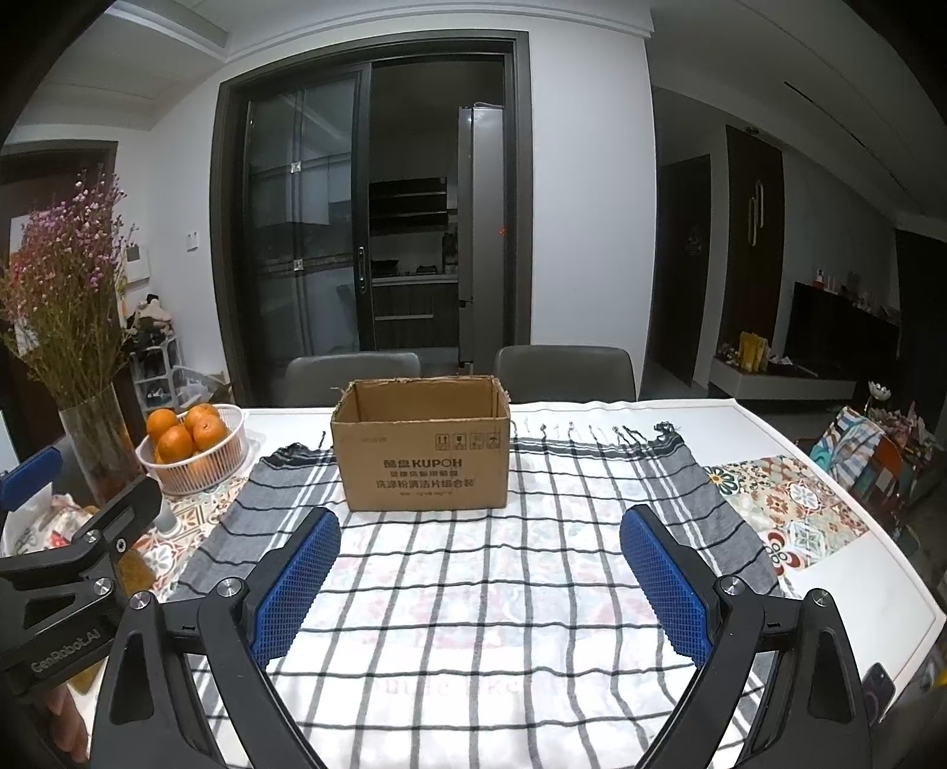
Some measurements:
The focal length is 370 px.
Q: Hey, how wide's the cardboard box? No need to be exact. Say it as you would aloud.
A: nine inches
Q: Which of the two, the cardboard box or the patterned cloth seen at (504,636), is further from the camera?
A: the cardboard box
